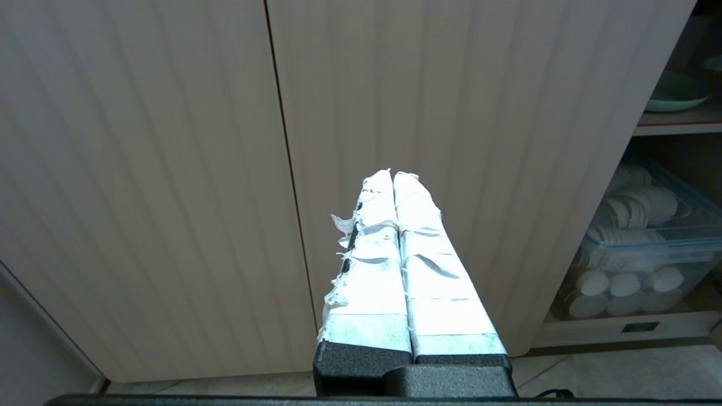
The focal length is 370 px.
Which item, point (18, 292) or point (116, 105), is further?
point (18, 292)

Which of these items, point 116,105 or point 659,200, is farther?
point 659,200

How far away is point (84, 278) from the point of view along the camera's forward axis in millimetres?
540

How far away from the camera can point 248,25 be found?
0.335 m

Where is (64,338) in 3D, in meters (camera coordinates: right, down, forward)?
(-0.545, 0.238, 0.670)

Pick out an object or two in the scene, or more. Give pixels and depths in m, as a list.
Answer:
- dish [676,93]: 0.647 m

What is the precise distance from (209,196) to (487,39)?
1.176ft

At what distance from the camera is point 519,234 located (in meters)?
0.532

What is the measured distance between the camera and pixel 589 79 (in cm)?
39.2

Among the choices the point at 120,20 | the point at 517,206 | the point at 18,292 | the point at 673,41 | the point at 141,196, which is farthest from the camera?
the point at 18,292

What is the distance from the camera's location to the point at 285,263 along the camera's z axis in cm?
53.3

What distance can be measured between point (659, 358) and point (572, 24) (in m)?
0.799

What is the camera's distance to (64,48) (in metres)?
0.339

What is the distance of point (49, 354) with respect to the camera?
0.644 meters

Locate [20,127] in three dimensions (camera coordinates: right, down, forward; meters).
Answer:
(-0.362, -0.087, 0.387)

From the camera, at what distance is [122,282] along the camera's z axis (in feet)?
1.787

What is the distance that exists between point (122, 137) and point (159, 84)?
0.270 feet

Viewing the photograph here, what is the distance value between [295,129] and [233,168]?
9.1 cm
